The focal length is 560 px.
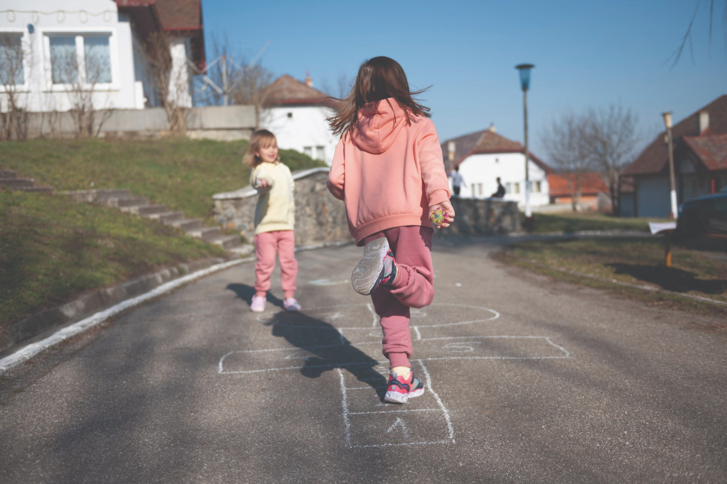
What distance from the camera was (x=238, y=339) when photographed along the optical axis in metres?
4.67

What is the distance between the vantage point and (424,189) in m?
3.28

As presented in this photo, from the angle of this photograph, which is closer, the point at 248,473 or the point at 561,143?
the point at 248,473

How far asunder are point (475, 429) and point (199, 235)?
29.9ft

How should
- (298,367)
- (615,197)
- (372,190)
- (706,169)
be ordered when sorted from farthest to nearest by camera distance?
(615,197) > (706,169) > (298,367) > (372,190)

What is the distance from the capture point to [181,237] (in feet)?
33.7

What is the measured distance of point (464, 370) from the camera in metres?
3.66

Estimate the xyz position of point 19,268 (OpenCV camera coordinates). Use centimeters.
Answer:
(-328, 25, 534)

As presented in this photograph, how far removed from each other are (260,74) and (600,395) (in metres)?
19.2

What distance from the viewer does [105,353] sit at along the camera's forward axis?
425 cm

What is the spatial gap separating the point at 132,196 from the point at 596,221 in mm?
20373

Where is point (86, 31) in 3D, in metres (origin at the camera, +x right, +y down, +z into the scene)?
(-8.78, -6.66, 17.75)

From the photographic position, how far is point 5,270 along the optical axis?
203 inches

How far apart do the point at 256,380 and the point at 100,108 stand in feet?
54.2

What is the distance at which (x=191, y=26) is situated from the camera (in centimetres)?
2352

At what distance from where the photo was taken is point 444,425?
9.16ft

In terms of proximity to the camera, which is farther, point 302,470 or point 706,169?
point 706,169

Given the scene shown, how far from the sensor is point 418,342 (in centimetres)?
442

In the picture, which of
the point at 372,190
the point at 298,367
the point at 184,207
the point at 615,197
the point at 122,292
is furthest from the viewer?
the point at 615,197

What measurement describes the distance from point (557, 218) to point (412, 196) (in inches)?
984

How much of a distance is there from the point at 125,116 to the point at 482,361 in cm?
1580

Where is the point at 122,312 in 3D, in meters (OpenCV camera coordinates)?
(-2.46, 0.72, 5.71)

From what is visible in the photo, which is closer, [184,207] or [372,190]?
[372,190]
